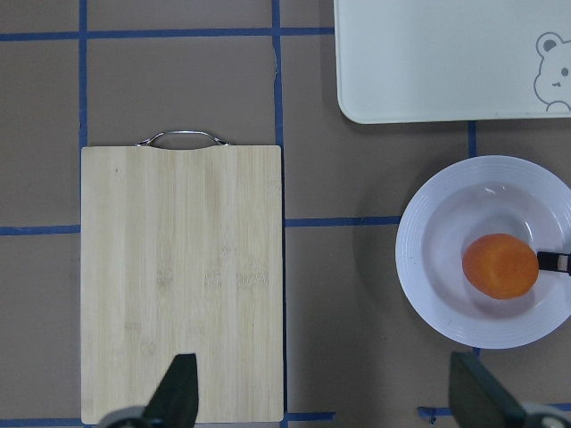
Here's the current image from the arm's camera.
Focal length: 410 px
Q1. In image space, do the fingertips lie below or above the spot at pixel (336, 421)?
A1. The fingertips appear above the spot at pixel (336, 421) in the camera image.

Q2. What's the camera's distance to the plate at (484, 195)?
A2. Roughly 49.9 cm from the viewpoint.

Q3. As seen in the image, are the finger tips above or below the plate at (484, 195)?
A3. In the image, the finger tips are below the plate at (484, 195).

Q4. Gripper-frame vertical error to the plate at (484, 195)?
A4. You need 4.3 cm up.

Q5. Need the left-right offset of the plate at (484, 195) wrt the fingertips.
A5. Approximately 22.2 cm right.

